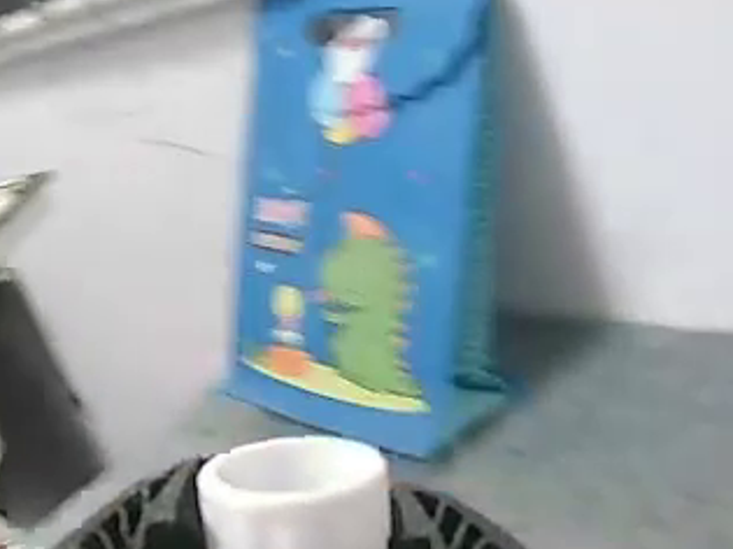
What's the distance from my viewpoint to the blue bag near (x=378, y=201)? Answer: roughly 58.4 cm
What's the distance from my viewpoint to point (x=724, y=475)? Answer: roughly 46.8 cm
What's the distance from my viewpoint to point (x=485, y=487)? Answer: roughly 52.4 cm
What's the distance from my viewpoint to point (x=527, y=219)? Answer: roughly 62.3 cm
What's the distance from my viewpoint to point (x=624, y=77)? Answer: roughly 53.1 cm
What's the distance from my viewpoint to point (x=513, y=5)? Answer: roughly 55.1 cm
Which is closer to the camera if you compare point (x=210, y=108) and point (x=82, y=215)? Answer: point (x=210, y=108)
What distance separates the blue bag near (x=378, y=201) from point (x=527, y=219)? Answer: roughly 9.7 cm
